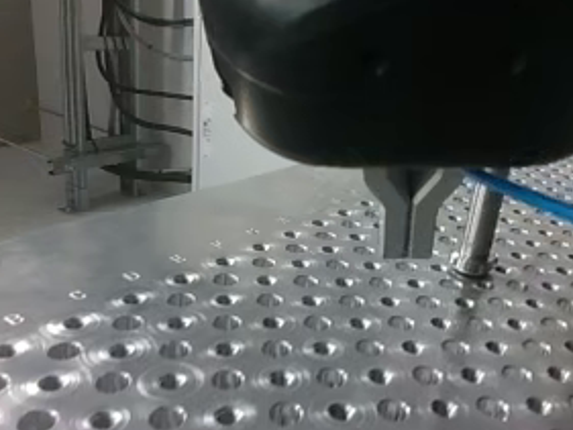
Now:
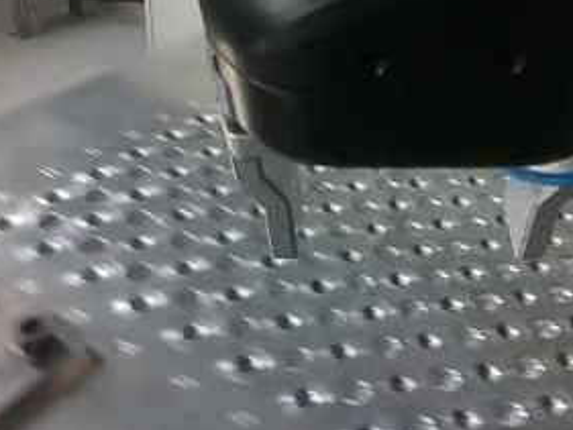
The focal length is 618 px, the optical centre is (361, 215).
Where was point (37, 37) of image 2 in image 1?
[85, 212]
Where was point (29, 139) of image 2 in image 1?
[1, 278]
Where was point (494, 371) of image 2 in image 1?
out of view
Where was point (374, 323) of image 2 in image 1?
out of view
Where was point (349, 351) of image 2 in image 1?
out of view
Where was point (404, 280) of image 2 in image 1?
out of view
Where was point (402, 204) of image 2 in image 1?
[483, 375]
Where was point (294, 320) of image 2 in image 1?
out of view
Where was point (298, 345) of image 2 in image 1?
out of view
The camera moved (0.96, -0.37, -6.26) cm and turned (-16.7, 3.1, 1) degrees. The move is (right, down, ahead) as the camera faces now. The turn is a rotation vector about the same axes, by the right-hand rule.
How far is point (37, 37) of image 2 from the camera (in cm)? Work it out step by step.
Same point in image 1: (85, 212)
Lens distortion: small
With the camera's turn undone = (85, 212) rotated by (16.7, -3.1, -1) degrees = (28, 29)
Disparity in x = 28 - 37 = -9 px, too small to triangulate
Estimated depth ≈ 181.2 cm
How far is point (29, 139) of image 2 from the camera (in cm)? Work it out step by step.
Same point in image 1: (1, 278)
Lens distortion: small
With the camera's turn undone = (1, 278) rotated by (16.7, -3.1, -1) degrees = (-50, 102)
Disparity in x = -50 - 29 = -79 px
Pixels from centre = -50 - 361 = -411 px
Depth = (focal length * move right - pixels from centre * move ahead) / disparity = (618 * 0.96 - (-411) * (-6.26)) / (-79) = (593.28 - 2572.86) / (-79) = -1979.58 / (-79) = 25.1 cm
